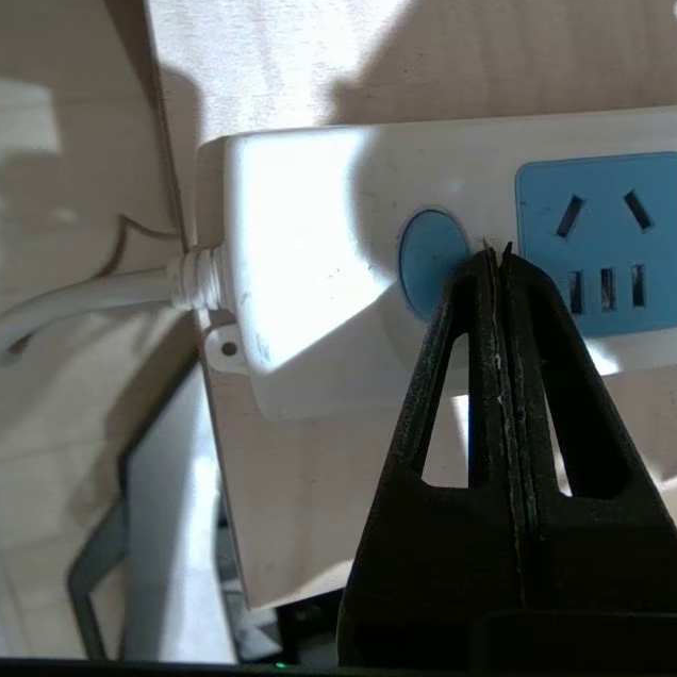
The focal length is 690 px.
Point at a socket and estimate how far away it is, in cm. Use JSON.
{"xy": [598, 204], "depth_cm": 13.1}
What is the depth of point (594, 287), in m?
0.133
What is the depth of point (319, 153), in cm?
12.3
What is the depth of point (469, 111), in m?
0.148
